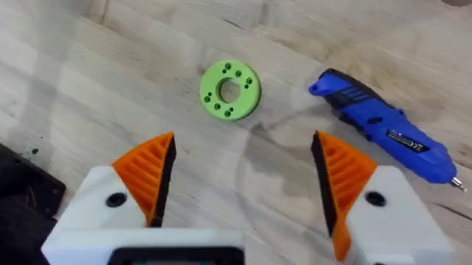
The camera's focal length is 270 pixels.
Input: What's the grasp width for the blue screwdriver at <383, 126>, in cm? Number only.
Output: 4.9
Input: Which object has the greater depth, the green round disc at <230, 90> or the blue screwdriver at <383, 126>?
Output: green round disc
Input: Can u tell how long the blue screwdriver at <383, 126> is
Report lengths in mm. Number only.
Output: 200
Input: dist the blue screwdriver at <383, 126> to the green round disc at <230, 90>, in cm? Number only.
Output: 21.5
